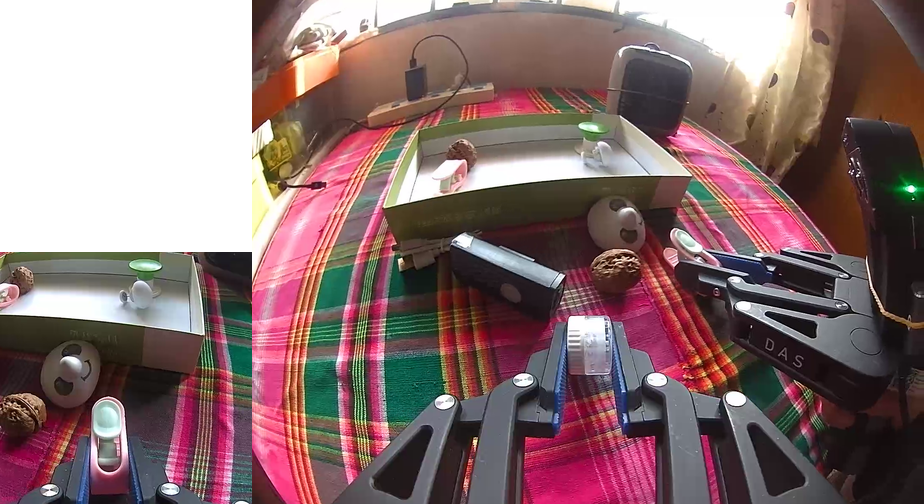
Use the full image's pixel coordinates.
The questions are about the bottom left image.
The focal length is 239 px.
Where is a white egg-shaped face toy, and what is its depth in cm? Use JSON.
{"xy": [71, 372], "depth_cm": 14.2}
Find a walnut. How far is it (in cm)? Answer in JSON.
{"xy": [21, 413], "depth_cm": 12.5}
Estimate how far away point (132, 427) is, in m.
0.141
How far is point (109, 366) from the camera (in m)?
0.172
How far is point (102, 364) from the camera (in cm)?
17.4
